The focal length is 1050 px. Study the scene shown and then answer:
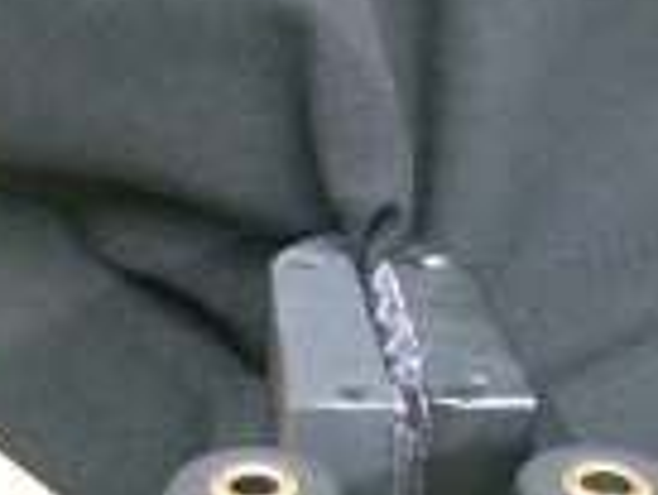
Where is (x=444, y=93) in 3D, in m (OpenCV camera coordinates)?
(0.014, -0.019, 0.133)

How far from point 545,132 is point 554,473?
0.071m

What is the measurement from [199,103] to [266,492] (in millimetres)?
50

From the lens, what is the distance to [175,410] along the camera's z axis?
0.342 ft

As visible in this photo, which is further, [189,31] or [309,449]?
[189,31]

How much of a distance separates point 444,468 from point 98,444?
3.7cm

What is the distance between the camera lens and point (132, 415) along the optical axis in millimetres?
103

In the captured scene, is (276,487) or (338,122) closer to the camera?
(276,487)

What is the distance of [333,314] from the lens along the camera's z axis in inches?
3.68

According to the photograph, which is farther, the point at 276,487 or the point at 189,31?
the point at 189,31

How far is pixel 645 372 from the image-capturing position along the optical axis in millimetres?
127

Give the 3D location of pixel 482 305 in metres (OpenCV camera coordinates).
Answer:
(0.014, 0.005, 0.095)

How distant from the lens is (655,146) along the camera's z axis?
5.74 inches

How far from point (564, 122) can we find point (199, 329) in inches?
2.36

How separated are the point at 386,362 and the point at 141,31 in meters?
0.046

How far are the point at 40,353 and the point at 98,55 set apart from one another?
31mm

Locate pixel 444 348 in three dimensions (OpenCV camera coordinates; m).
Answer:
(0.009, 0.008, 0.087)

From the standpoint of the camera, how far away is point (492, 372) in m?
0.084

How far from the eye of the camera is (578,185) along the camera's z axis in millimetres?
137

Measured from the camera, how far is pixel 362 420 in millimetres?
79

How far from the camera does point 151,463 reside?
0.101 m
